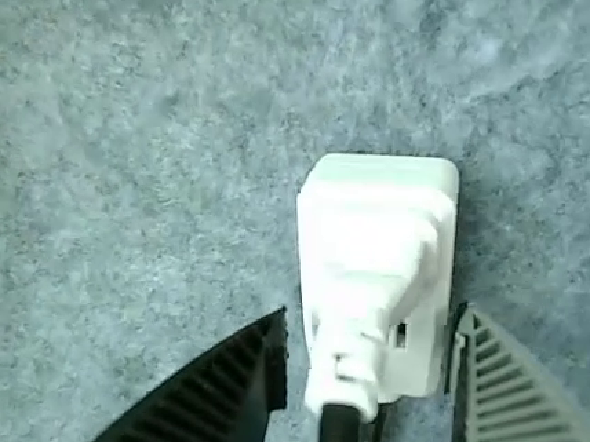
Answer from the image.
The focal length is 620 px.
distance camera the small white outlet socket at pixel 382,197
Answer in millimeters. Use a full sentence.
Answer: The small white outlet socket at pixel 382,197 lies at roughly 113 millimeters from the camera.
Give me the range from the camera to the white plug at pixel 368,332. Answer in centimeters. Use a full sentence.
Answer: The white plug at pixel 368,332 appears at a camera distance of 10.5 centimeters.
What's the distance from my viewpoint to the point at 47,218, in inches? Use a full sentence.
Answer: The estimated depth of the point at 47,218 from the camera is 6.0 inches.
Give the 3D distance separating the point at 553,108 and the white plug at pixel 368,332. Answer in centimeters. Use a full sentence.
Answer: The straight-line distance between the point at 553,108 and the white plug at pixel 368,332 is 6.2 centimeters.
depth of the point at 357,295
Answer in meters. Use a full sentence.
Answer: The point at 357,295 appears at a camera distance of 0.108 meters.
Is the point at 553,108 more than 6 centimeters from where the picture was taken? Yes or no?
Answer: Yes.
